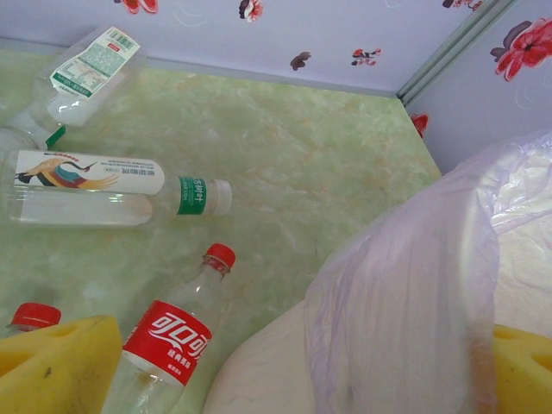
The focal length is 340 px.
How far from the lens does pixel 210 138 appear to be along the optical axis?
1.515ft

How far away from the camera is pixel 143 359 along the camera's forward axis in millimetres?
256

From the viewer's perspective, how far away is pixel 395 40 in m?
0.636

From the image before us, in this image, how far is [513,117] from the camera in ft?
2.026

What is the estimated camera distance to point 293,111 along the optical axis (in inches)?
22.28

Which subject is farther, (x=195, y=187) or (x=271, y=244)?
(x=271, y=244)

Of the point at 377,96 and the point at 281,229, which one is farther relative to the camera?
the point at 377,96

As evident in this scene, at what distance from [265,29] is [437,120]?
442 millimetres

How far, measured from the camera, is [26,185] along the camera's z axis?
272 mm

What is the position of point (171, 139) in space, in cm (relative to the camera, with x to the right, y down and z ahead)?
(-13.4, -8.6, 43.4)

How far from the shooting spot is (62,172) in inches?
11.32

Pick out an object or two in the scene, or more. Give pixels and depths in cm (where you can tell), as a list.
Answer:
- cola bottle [168,341]: 26.7 cm
- green-banded bottle [103,185]: 30.1 cm
- loose pink bag [414,319]

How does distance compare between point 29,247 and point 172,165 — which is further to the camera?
point 172,165

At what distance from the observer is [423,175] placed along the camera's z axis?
2.109ft

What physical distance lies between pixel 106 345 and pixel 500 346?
0.309 feet

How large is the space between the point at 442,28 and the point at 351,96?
212mm

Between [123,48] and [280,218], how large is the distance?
0.278 metres

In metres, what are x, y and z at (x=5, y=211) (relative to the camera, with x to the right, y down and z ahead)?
(-0.232, 0.004, 0.288)
